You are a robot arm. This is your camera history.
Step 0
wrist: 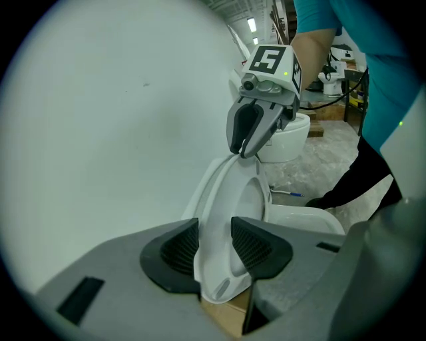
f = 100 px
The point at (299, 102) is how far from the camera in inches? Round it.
5 inches or so.
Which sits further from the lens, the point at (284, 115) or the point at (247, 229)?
The point at (284, 115), by depth.
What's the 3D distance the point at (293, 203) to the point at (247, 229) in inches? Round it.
37 inches or so.
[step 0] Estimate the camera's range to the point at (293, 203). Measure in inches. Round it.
27 inches from the camera.
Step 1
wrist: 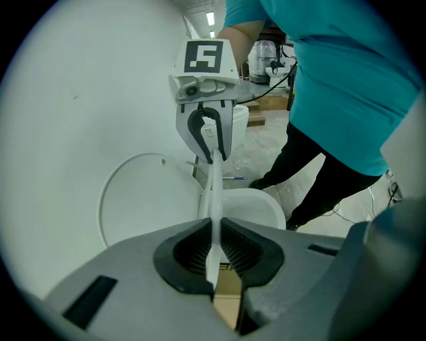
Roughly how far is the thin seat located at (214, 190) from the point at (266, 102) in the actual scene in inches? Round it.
approx 77 inches
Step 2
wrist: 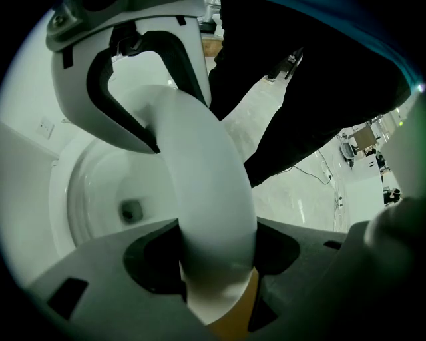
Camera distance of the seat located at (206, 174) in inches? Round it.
About 3 inches from the camera.
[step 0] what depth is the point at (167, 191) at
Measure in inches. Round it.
About 13 inches.
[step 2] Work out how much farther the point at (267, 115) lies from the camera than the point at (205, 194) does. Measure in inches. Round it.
That's about 28 inches.
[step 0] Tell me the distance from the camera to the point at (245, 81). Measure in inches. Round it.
Roughly 5 inches.
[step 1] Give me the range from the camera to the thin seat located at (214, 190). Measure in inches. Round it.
Somewhere near 5 inches.
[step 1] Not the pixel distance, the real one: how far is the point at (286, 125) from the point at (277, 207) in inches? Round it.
Straight line: 55 inches.
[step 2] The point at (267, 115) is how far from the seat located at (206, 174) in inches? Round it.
Around 39 inches, point to point.
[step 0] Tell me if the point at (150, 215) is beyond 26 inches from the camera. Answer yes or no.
no
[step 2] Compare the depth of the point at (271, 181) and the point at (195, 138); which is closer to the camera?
The point at (195, 138) is nearer the lens.
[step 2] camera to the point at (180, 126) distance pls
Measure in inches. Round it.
The camera is 3 inches from the point at (180, 126).
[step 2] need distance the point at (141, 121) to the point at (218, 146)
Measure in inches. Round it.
Estimated: 3 inches.
